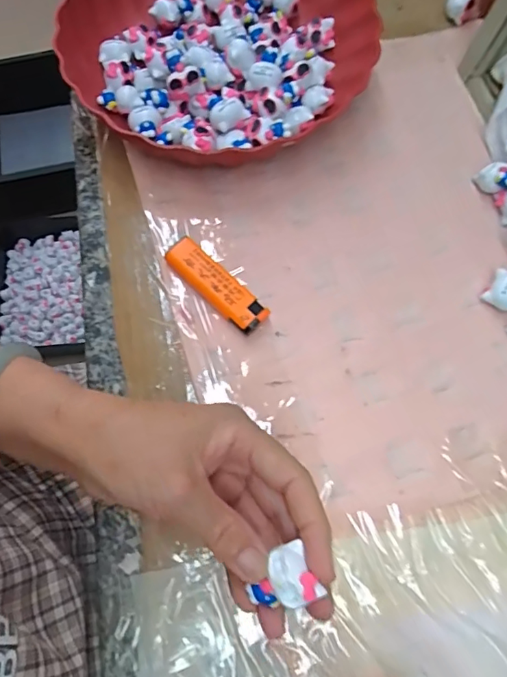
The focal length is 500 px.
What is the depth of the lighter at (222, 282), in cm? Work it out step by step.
Edges: (172, 245), (258, 324)
Real size ≈ 8.0 cm
Apparent size = √((258 - 172)² + (324 - 245)²) = 117 px
Distance from the camera = focal length · real size / apparent size = 500 · 8.0 / 117 = 34.2 cm
